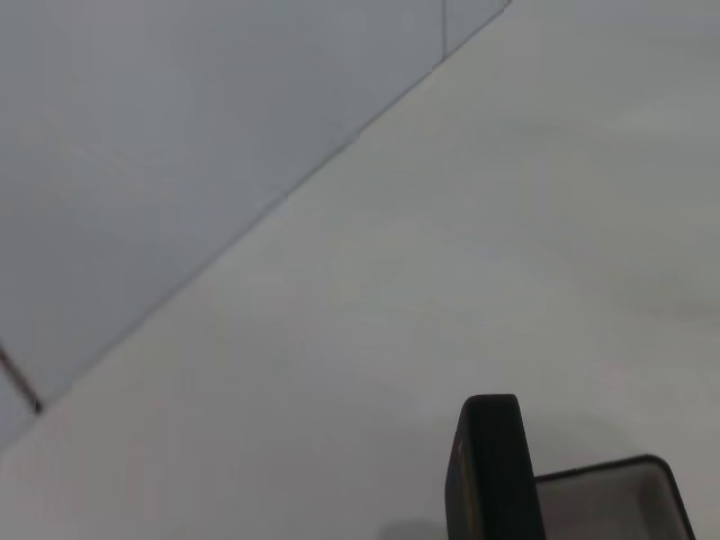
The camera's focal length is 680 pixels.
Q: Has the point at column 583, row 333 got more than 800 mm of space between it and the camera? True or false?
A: False
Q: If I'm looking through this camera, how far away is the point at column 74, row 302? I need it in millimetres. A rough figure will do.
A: 345 mm
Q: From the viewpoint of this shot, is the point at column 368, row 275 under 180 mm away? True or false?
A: False
